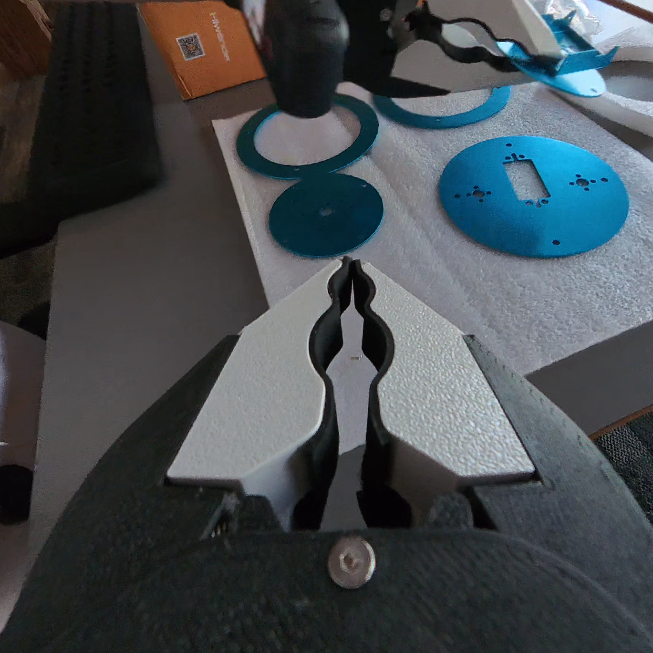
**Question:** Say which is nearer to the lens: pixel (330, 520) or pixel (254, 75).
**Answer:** Pixel (330, 520) is in front.

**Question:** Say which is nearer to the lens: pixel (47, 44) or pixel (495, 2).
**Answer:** Pixel (495, 2) is in front.

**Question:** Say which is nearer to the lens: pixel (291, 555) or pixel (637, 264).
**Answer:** Pixel (291, 555) is in front.

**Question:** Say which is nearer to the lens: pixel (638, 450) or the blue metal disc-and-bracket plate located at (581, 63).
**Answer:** The blue metal disc-and-bracket plate located at (581, 63) is in front.

